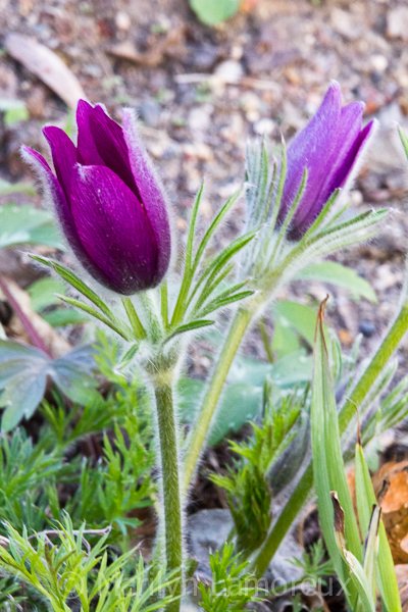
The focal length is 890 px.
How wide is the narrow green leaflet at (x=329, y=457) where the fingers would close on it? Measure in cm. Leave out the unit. 0.7
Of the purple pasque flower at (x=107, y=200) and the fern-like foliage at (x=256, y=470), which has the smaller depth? purple pasque flower
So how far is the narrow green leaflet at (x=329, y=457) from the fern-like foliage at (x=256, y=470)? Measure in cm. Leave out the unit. 3.5
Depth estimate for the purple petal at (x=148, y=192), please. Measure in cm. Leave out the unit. 20.7
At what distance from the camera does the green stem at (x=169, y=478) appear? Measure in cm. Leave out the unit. 23.2
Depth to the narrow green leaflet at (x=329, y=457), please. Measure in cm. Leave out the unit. 22.9
